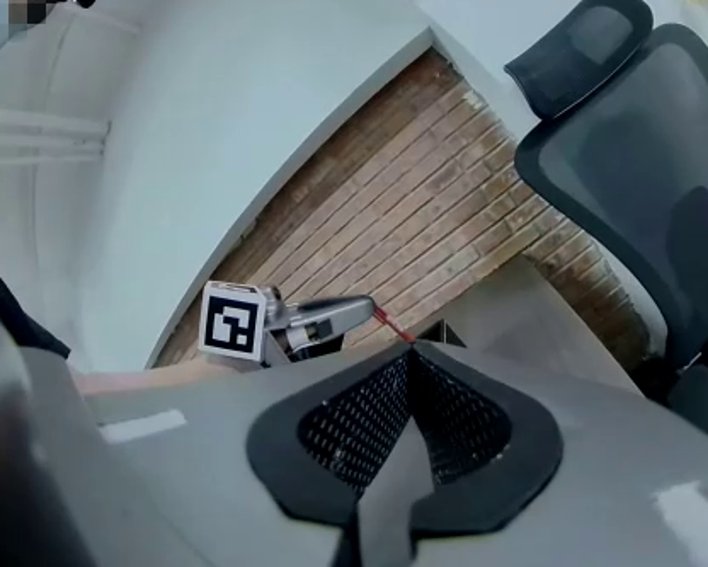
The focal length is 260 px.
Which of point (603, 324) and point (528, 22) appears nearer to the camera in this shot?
point (528, 22)

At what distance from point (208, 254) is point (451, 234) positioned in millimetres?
940

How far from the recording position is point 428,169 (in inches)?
27.23

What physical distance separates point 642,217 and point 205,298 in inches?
24.54

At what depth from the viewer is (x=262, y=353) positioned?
0.874 feet

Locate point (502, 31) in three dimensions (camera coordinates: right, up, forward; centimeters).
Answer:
(31.0, 55.5, 33.1)

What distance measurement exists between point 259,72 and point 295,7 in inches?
10.12

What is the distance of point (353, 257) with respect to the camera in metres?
0.896

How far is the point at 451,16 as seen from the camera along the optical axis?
36.5 centimetres

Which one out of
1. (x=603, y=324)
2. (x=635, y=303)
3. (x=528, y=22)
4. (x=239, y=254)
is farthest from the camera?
(x=239, y=254)

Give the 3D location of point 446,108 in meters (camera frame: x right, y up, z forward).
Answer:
(0.258, 0.512, 0.603)

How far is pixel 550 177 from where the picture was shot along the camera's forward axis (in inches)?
13.08

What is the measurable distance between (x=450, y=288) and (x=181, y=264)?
3.820 feet

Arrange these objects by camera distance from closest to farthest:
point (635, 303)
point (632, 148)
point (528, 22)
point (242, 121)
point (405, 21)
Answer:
point (632, 148), point (528, 22), point (405, 21), point (635, 303), point (242, 121)

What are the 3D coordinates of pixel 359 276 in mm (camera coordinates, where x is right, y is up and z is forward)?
(20, 23, 908)

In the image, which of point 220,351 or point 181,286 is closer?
point 220,351

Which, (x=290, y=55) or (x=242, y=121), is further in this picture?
(x=242, y=121)

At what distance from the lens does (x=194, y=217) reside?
1007 mm

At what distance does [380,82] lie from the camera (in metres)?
0.594

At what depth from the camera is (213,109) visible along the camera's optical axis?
2.678ft

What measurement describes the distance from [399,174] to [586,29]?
62.1cm

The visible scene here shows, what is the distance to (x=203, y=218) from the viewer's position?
3.227 ft

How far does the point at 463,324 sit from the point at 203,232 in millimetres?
1009
